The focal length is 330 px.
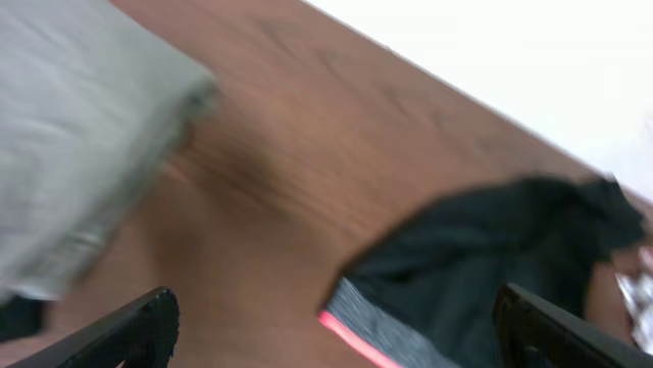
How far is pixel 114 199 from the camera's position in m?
0.243

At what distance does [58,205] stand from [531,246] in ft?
1.845

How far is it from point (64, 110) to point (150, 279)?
13.5 centimetres

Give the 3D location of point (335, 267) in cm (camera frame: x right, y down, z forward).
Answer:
(0.6, 8.4, 33.9)

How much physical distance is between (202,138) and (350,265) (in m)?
0.199

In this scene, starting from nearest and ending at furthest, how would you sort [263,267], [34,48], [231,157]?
[34,48] → [263,267] → [231,157]

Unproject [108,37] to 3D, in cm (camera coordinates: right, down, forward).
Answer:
(-17.0, -11.4, 25.3)

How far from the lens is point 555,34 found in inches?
19.18

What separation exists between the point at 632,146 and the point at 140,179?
852 mm

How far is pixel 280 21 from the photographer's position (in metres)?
0.455

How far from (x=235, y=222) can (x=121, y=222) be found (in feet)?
0.300

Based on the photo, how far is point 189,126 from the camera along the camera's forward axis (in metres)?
0.330

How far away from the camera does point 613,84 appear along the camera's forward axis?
21.37 inches

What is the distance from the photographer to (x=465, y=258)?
0.428 metres

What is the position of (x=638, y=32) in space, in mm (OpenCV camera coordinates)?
(439, -217, 469)

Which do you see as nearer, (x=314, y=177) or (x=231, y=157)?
(x=231, y=157)

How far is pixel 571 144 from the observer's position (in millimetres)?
672

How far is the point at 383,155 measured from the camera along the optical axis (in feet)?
1.440

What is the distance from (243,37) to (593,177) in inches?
29.64

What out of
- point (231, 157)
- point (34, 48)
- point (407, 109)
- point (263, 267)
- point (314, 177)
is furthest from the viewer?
point (407, 109)

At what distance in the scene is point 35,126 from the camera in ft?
0.668

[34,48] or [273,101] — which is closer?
[34,48]

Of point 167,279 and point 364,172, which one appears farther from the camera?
point 364,172
